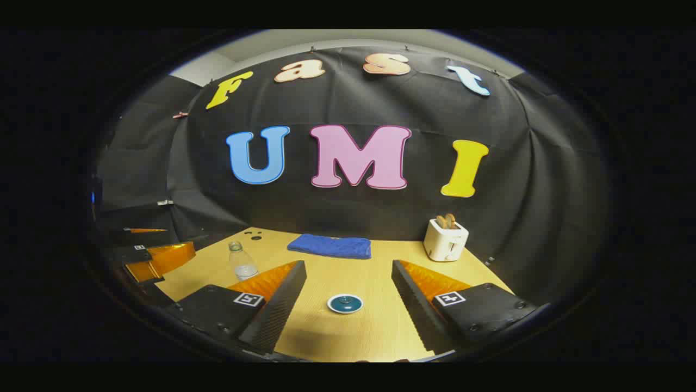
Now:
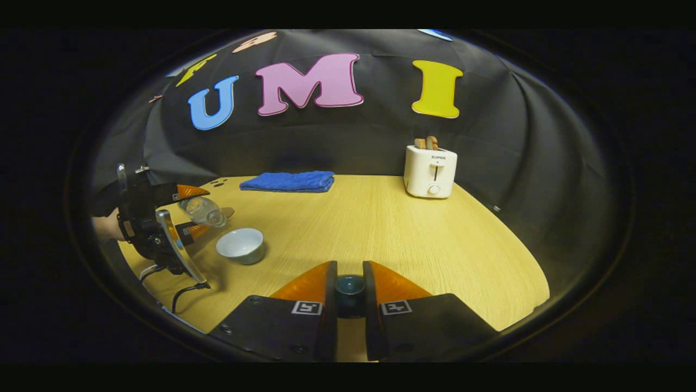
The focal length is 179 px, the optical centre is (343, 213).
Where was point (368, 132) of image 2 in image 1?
[402, 208]
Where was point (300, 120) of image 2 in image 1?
[347, 192]
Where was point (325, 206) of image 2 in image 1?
[376, 272]
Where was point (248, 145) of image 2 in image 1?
[290, 205]
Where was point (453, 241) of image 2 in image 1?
hidden
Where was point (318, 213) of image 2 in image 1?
[373, 282]
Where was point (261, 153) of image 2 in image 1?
[302, 214]
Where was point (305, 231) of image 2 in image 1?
[371, 299]
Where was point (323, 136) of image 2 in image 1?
[364, 209]
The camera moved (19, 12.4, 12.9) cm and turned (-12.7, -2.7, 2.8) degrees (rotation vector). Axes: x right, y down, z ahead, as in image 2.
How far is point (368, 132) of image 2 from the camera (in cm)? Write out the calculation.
Same point in image 1: (402, 208)
Lens distortion: too large to triangulate
Depth by eye ≈ 56.6 cm
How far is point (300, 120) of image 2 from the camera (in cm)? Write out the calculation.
Same point in image 1: (347, 192)
Lens distortion: too large to triangulate
Depth by eye ≈ 54.4 cm
